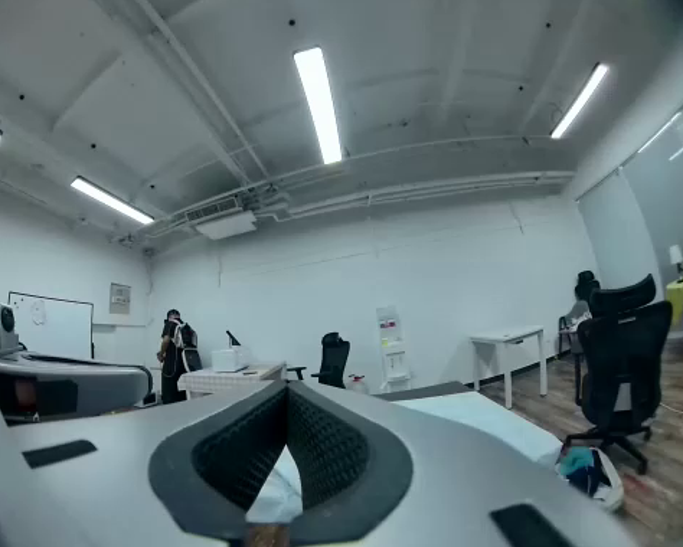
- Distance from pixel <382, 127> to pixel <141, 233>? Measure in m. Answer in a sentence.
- I'd say 4.46m.
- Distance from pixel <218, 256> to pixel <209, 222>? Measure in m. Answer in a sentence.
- I'd say 0.82m.
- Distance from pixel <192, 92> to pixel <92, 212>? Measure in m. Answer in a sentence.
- I'd say 2.63m.
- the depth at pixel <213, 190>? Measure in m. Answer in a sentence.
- It's 2.92m away.
